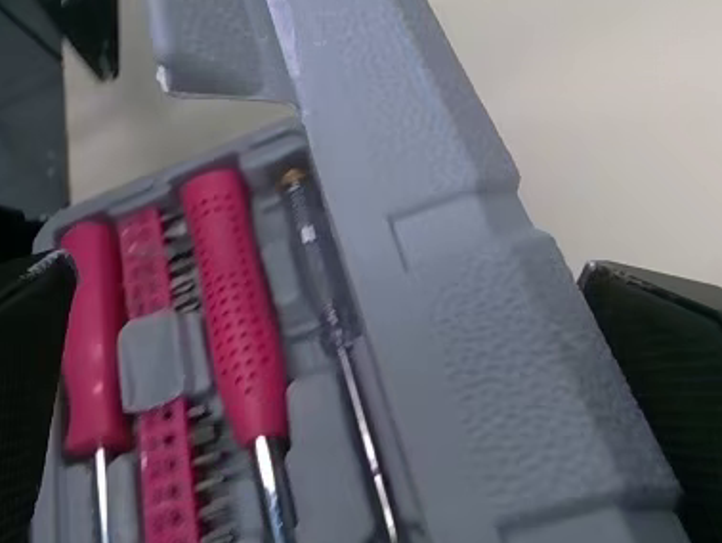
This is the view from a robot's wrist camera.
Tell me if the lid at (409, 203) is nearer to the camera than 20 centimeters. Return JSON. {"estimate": true}
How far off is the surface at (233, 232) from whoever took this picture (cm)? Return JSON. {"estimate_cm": 23.4}
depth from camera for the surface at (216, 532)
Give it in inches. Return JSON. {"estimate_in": 8.1}
